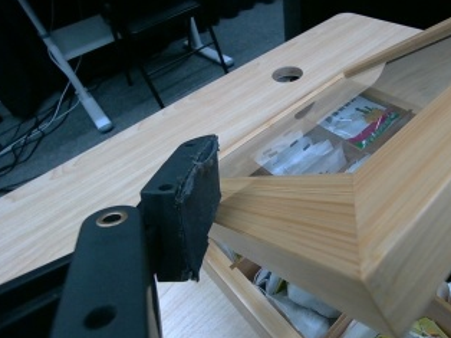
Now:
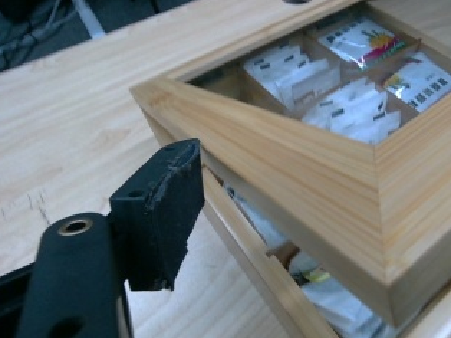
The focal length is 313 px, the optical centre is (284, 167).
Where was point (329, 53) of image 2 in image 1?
[330, 134]
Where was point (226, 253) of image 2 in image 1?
out of view
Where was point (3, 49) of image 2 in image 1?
[13, 146]
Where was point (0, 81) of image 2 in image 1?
[23, 192]
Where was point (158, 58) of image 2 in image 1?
[168, 150]
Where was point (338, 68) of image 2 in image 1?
[341, 148]
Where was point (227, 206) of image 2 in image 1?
[262, 306]
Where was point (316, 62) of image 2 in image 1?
[319, 143]
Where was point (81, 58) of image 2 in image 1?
[96, 159]
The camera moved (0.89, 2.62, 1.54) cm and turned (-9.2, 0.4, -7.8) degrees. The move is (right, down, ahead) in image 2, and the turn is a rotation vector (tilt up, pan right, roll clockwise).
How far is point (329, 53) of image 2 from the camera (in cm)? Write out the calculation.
Same point in image 1: (330, 134)
Lens distortion: small
Corrected for the turn = (330, 134) rotated by (9.2, -0.4, 7.8) degrees = (337, 89)
Shift in y = 89 − 53 = 36 px
Pixels from centre = 89 − 167 = -78 px
Depth = (focal length × move down − pixels from centre × move ahead) ÷ shift = (313 × 2.62 − (-78) × 1.54) ÷ 36 = (820.06 − (-120.12)) ÷ 36 = 940.18 ÷ 36 = 26.1 cm
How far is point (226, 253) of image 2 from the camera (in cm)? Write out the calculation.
Same point in image 1: out of view, so can't triangulate
Depth by eye ≈ 23.4 cm
